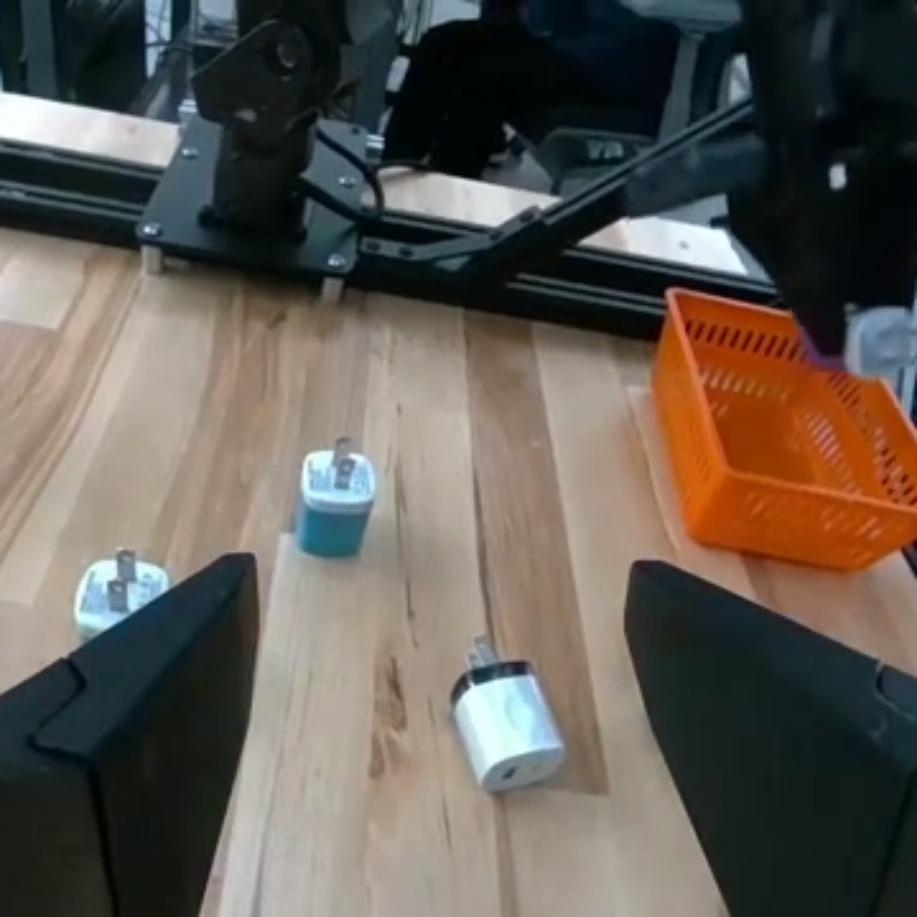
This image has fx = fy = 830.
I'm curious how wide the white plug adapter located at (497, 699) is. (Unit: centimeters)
roughly 3.2 centimetres

